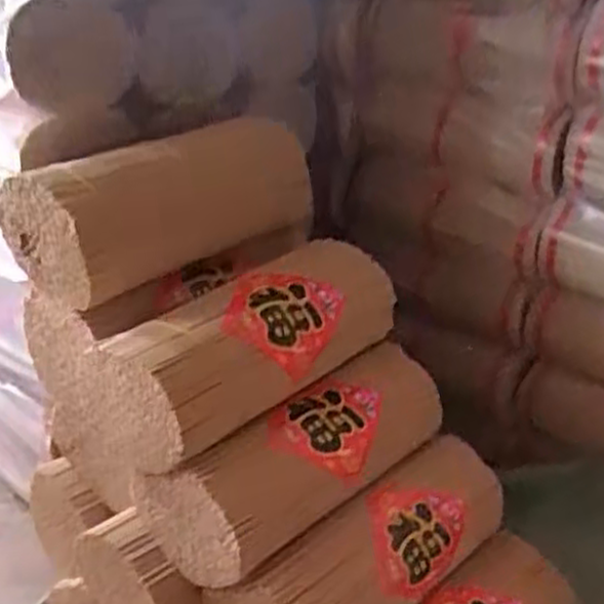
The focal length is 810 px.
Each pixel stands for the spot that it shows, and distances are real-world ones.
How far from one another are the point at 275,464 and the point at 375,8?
68.2 cm

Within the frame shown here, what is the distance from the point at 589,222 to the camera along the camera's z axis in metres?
0.948

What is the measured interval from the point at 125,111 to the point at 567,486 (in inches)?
28.62

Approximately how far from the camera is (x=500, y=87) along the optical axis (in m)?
0.948

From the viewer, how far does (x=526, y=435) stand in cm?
110.0

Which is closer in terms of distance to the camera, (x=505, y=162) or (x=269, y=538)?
(x=269, y=538)

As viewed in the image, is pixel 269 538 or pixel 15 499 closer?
pixel 269 538

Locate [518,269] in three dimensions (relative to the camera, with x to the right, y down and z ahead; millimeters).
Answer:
(287, -43, 1057)

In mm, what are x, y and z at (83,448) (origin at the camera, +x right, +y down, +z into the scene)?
(-233, 157, 874)

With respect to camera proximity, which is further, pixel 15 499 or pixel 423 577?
pixel 15 499

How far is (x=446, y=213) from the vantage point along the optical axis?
1110 millimetres

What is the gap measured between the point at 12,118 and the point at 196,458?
40.6cm

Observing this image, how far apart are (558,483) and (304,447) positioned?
447mm

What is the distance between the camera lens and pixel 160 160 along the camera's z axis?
2.638 ft

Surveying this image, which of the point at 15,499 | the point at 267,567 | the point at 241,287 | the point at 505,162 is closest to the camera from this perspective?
the point at 267,567

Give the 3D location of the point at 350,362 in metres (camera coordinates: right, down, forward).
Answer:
(0.053, 0.066, 0.876)

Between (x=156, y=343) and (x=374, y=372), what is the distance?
0.275 metres

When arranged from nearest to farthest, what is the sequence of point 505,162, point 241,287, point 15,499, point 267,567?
point 267,567
point 241,287
point 505,162
point 15,499

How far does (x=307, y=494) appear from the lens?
2.584ft

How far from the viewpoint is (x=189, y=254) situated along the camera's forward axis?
888mm

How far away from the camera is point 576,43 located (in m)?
0.922

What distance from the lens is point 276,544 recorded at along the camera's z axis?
760 millimetres

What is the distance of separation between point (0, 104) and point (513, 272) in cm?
65.6
